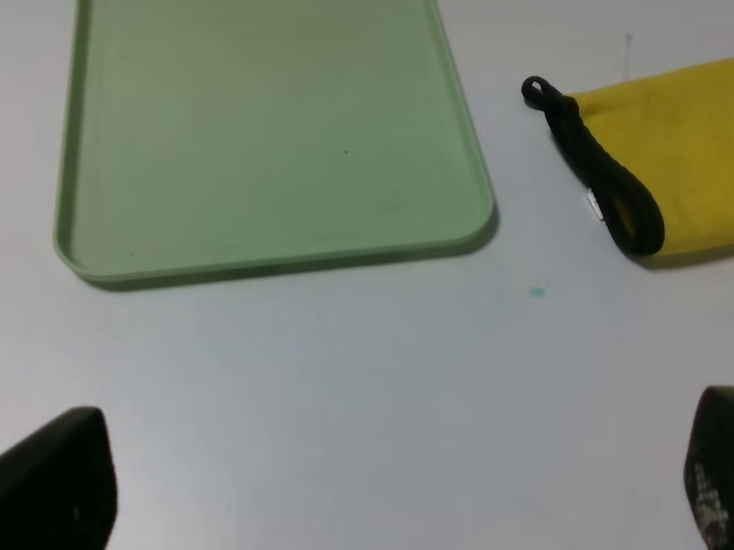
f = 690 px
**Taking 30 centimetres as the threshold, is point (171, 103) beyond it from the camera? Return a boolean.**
True

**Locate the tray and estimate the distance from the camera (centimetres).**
(275, 262), 41.4 centimetres

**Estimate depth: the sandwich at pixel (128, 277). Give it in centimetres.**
Not visible.

